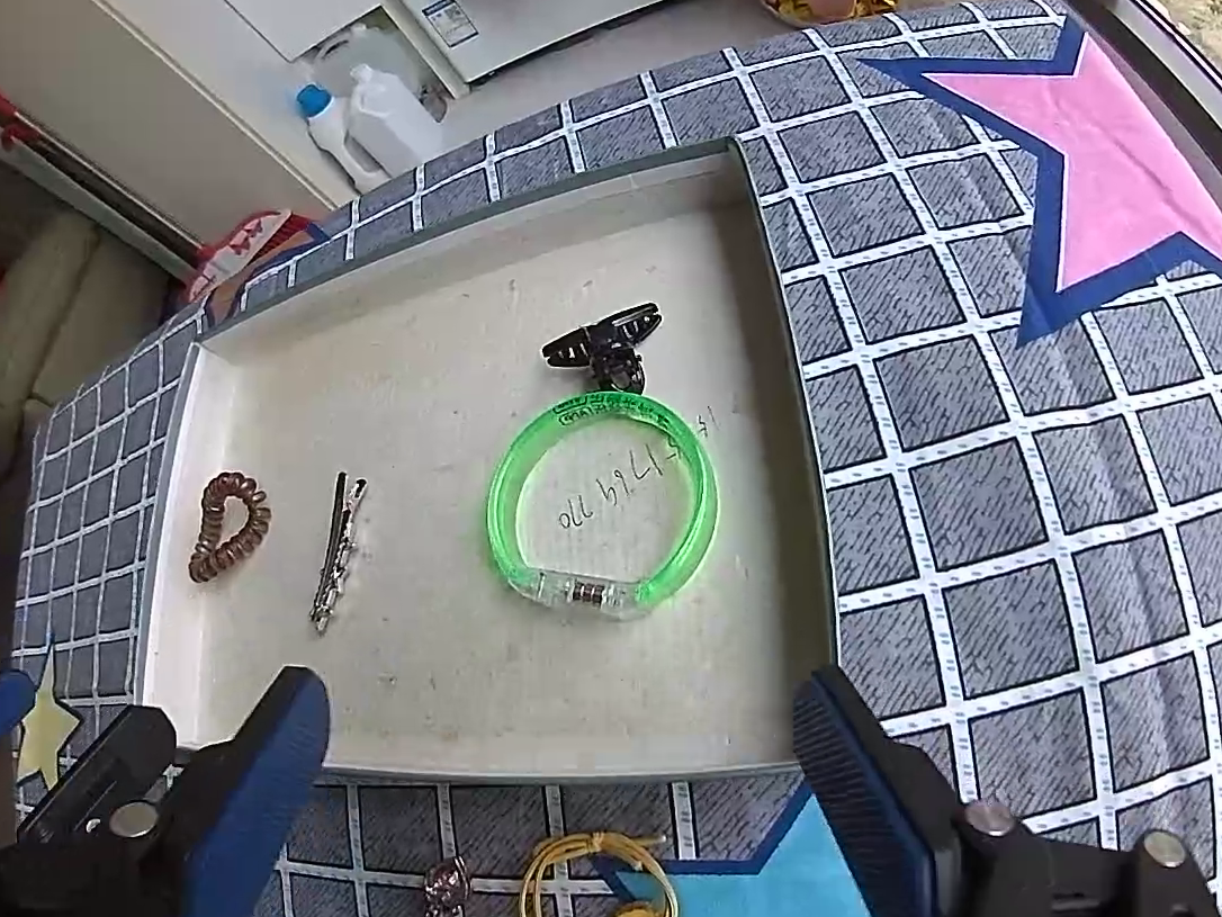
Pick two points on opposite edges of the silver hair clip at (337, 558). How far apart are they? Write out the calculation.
Physical span ≈ 6.5 cm
Edge pixels: (324, 630), (353, 478)
Span in the image = sqrt((353 - 324)^2 + (630 - 478)^2) = 155 px
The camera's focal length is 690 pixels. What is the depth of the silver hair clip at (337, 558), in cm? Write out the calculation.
Distance from the camera = focal length * physical span / span in the image = 690 * 6.5 / 155 = 28.9 cm
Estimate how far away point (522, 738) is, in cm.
22.1
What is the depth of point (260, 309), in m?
0.314
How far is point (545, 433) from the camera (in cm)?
24.2
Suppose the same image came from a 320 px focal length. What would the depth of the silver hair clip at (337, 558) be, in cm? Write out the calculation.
Distance from the camera = focal length * physical span / span in the image = 320 * 6.5 / 155 = 13.4 cm
